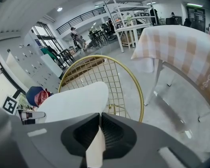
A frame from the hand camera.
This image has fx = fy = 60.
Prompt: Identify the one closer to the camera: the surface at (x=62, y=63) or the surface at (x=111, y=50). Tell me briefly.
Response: It's the surface at (x=111, y=50).

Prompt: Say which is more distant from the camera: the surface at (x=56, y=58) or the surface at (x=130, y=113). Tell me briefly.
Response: Probably the surface at (x=56, y=58).

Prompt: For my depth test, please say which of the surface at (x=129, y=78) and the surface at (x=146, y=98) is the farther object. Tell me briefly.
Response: The surface at (x=129, y=78) is the farther one.

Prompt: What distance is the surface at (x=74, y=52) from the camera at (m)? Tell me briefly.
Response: Its depth is about 4.19 meters.

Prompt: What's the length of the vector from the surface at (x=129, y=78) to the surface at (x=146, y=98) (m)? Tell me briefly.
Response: Roughly 0.53 meters.

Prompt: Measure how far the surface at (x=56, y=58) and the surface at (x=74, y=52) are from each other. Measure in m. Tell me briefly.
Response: Best guess: 2.31 meters.

